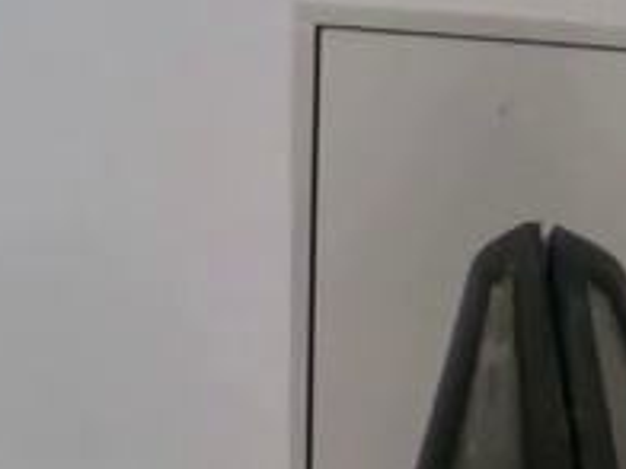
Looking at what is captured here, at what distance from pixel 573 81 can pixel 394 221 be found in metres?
0.099

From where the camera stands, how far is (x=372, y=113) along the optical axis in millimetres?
429

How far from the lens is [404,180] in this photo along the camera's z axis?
44.8 cm

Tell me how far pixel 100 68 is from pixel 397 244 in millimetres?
328

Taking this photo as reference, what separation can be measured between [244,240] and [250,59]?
0.148m

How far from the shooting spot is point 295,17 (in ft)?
1.325

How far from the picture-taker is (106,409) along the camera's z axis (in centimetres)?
90.7

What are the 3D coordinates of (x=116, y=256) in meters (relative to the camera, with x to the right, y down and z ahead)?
(-0.144, 0.018, 0.811)

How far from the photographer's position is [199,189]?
772 mm

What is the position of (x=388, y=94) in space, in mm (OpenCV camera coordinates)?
(31, -56, 424)

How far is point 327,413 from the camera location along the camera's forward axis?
1.741 ft

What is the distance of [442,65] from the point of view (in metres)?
0.417

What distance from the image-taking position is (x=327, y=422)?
0.536 m

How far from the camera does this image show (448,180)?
0.448m

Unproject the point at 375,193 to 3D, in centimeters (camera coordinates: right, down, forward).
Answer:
(2.8, -1.7, 45.1)

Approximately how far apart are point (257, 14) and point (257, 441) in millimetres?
399
